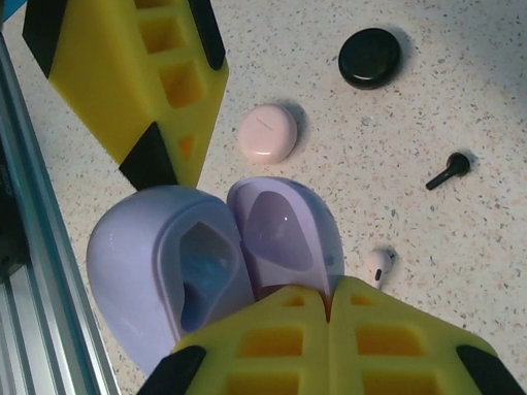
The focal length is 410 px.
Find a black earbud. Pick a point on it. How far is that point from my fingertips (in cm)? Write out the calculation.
Where the fingertips would meet: pixel (329, 301), depth ≈ 9.3 cm
Black earbud: pixel (458, 165), depth ≈ 26.4 cm
Forward = object depth - fingertip depth = 26.4 - 9.3 = 17.1 cm
Right of the fingertips ≈ 8.7 cm
Down from the fingertips ≈ -2.6 cm
Total distance = √(forward² + right² + down²) = √(17.1² + 8.7² + (-2.6)²) = 19.4 cm
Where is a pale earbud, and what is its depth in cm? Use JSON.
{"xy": [380, 261], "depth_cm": 26.2}
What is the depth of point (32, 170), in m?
0.426
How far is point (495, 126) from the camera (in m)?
0.273
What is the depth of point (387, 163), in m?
0.292
